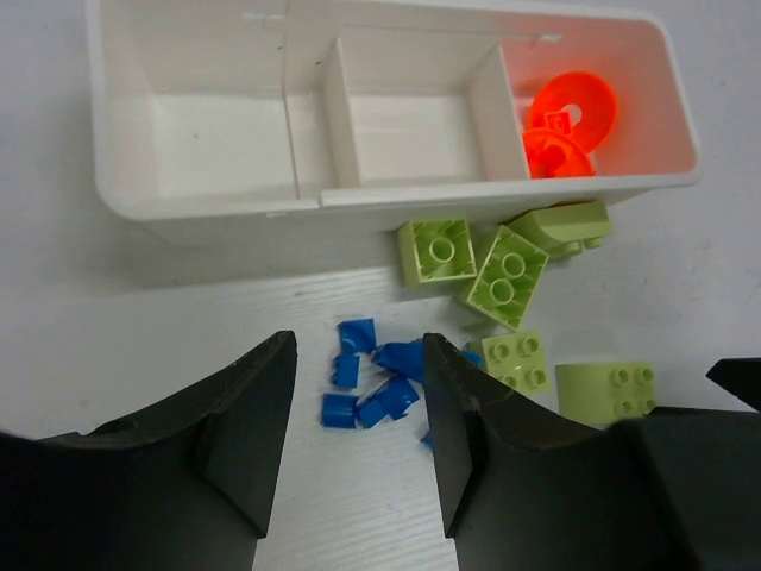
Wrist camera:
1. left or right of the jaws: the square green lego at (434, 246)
Right
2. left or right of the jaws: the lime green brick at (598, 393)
Right
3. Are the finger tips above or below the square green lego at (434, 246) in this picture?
Below
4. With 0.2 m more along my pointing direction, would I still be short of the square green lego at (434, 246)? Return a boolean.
False
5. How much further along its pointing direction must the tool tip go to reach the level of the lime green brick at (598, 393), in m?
0.032 m
